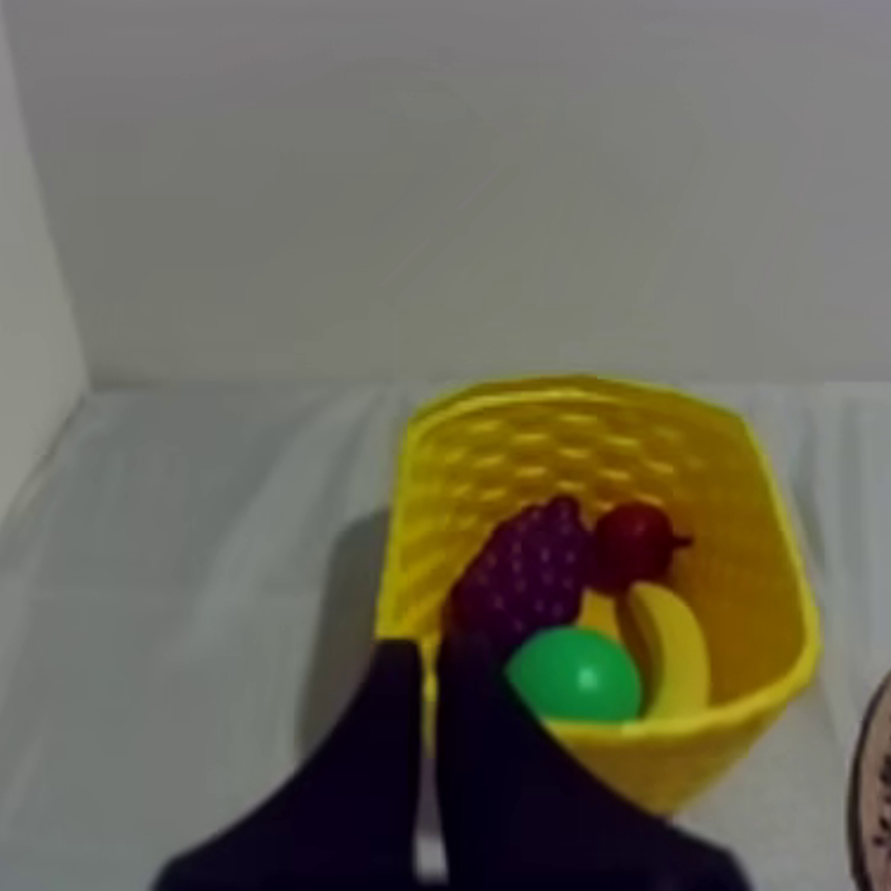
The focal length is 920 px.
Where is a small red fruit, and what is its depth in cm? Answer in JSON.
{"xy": [636, 539], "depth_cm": 50.2}
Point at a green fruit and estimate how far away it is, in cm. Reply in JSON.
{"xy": [569, 669], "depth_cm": 40.2}
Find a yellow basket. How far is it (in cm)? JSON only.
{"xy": [520, 441], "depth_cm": 52.0}
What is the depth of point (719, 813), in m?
0.398
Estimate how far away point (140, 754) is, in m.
0.458
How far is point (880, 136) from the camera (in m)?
0.549
